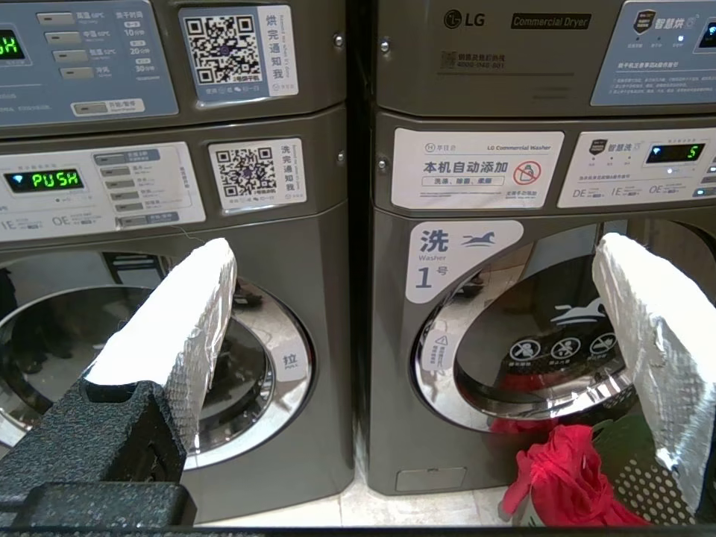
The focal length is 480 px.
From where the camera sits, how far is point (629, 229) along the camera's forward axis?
2.103 ft

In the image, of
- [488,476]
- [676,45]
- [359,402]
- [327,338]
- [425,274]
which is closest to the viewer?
[676,45]

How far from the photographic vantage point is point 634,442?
101.9cm

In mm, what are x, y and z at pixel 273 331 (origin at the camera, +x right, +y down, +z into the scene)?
(-129, 96, 746)

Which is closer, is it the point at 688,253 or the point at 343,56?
the point at 343,56

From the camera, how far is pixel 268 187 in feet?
1.88

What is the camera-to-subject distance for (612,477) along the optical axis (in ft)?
3.60

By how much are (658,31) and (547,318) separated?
0.45m

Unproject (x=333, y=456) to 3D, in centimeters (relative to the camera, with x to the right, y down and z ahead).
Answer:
(-5.4, 40.9, 105.3)

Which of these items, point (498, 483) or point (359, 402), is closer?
point (359, 402)

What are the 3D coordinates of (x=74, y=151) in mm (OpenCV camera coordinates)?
(-287, -119, 498)

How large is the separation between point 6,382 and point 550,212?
81.0cm

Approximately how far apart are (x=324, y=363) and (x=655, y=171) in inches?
22.22

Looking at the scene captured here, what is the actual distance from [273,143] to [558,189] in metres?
0.34

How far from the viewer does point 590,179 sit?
0.58 meters

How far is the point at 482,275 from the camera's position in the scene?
26.92 inches

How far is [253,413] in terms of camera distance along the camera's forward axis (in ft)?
2.86

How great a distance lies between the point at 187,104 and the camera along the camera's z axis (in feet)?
1.60

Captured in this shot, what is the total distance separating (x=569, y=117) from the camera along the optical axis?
1.711 ft

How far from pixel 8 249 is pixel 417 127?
19.00 inches

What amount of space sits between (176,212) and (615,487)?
3.739 feet

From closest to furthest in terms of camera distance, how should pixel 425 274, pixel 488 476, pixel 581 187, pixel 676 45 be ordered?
pixel 676 45 < pixel 581 187 < pixel 425 274 < pixel 488 476

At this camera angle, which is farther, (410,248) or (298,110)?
(410,248)
